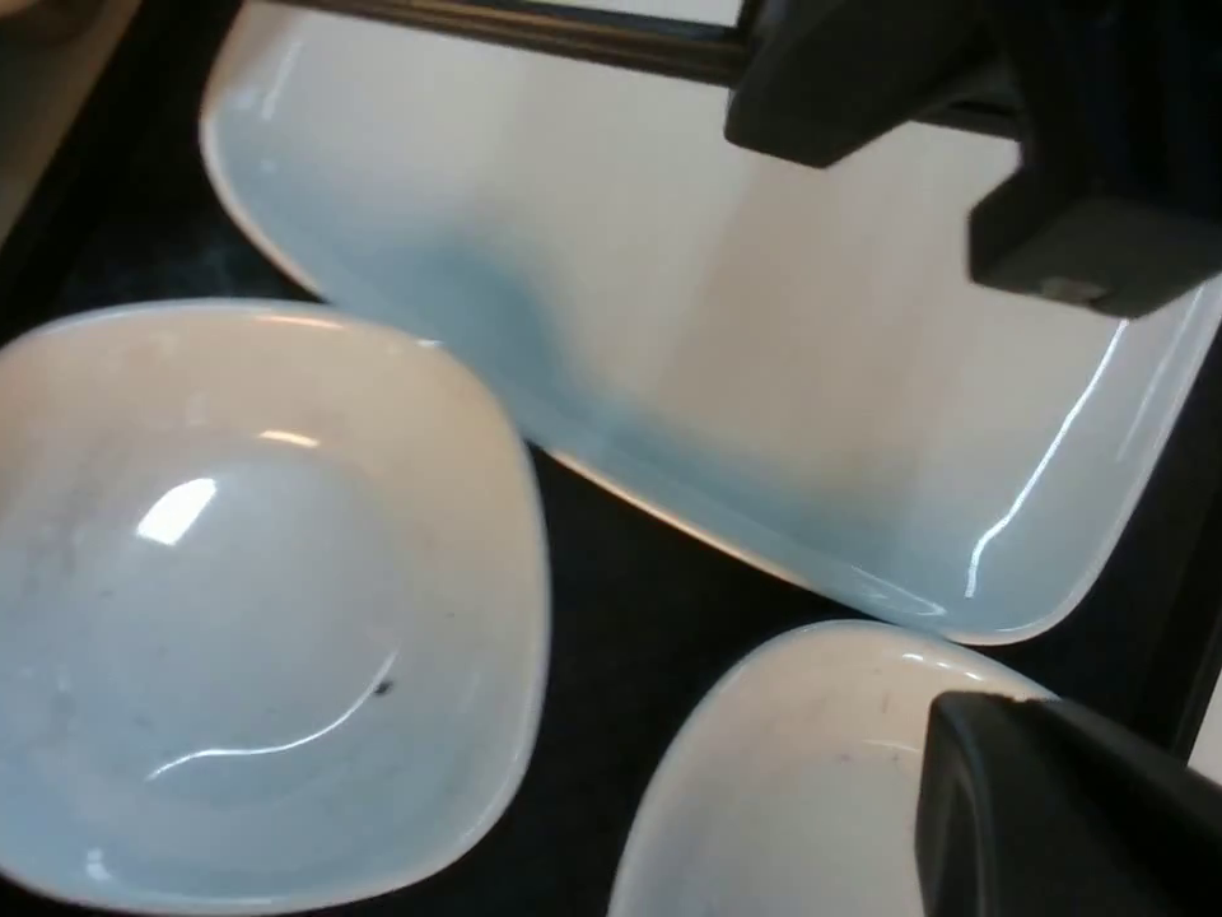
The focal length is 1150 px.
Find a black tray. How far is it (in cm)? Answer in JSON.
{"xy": [126, 237], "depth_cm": 26.1}
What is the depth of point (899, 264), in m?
0.289
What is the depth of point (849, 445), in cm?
28.3
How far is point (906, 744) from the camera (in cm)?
27.9
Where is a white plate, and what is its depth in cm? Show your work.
Position in the image: (890, 424)
Endpoints: (223, 52), (1147, 475)
Apparent size = sqrt((1147 - 223)^2 + (475 - 52)^2) = 1016 px
Real size: about 24.1 cm
Depth = focal length * real size / apparent size = 1150 * 24.1 / 1016 = 27.3 cm
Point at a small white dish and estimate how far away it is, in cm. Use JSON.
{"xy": [228, 583], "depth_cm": 25.8}
